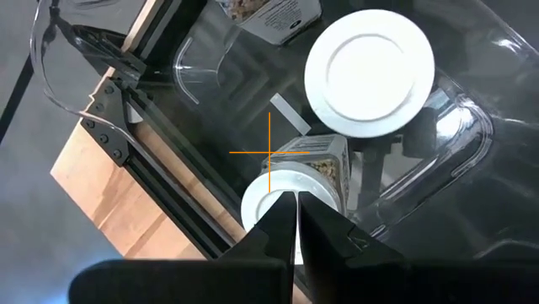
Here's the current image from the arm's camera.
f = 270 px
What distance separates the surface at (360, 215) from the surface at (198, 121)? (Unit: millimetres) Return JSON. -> {"result_mm": 161}
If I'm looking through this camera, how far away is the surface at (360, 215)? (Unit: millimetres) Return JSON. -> {"result_mm": 223}
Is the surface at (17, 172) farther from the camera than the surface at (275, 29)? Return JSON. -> {"result": true}
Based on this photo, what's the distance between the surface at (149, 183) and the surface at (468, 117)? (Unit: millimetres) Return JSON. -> {"result_mm": 269}
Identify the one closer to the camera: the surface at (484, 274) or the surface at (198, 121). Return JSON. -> {"result": "surface at (484, 274)"}
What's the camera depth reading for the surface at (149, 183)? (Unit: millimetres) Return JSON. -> {"result_mm": 262}
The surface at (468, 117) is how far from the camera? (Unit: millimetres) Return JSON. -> {"result_mm": 184}
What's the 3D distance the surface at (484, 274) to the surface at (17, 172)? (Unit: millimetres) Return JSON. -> {"result_mm": 2342}
